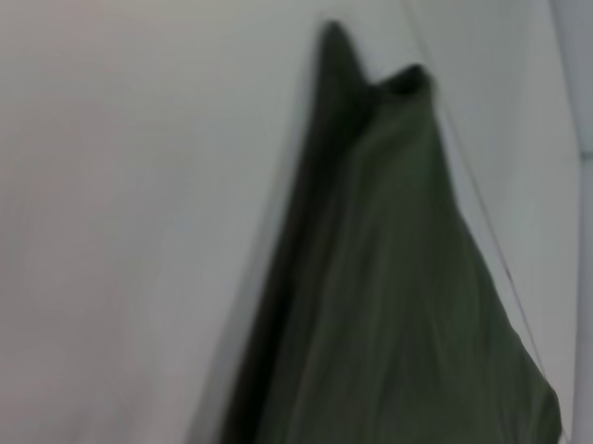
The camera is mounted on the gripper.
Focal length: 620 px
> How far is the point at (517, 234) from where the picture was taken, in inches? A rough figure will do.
26 in
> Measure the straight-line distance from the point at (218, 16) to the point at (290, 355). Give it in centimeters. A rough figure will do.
14 cm
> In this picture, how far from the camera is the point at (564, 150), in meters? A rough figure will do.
1.01 m
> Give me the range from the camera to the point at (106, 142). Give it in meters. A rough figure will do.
0.18 m
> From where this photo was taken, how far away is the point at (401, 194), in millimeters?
350 mm
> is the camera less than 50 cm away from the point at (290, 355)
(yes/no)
Yes
